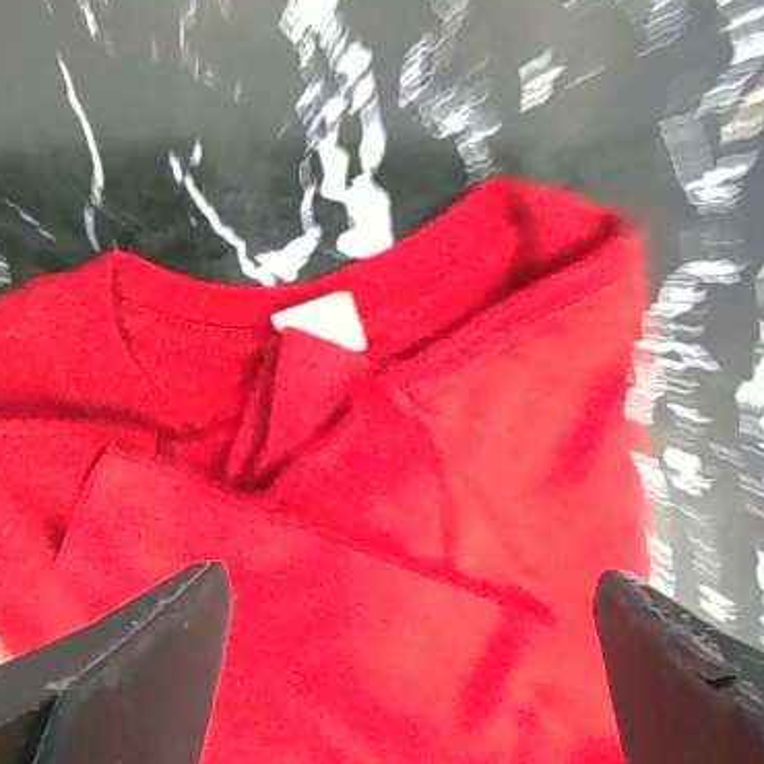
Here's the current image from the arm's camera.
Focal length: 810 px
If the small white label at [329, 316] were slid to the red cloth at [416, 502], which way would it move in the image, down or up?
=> down
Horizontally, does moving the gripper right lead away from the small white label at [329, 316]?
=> yep
